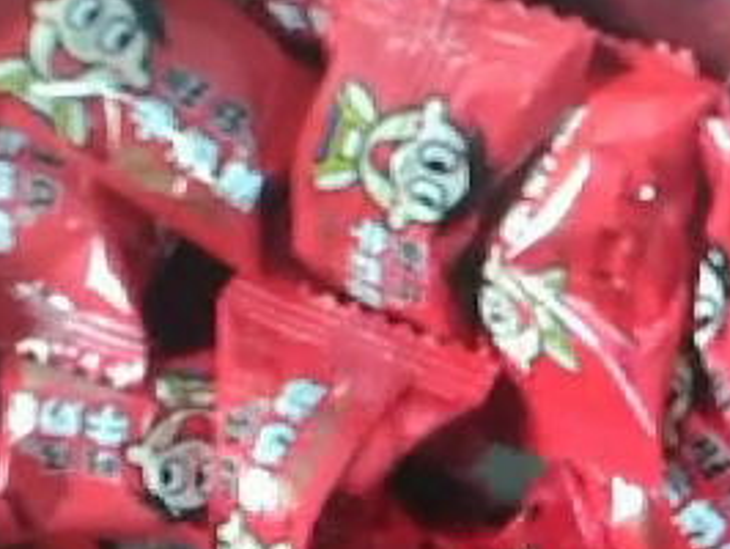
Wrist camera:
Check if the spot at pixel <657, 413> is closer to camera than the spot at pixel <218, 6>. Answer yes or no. Yes
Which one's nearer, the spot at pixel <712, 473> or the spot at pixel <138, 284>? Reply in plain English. Of the spot at pixel <712, 473> and the spot at pixel <138, 284>, nearest the camera position is the spot at pixel <712, 473>.
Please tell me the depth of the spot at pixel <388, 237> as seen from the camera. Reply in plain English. The spot at pixel <388, 237> appears at a camera distance of 5.1 inches.
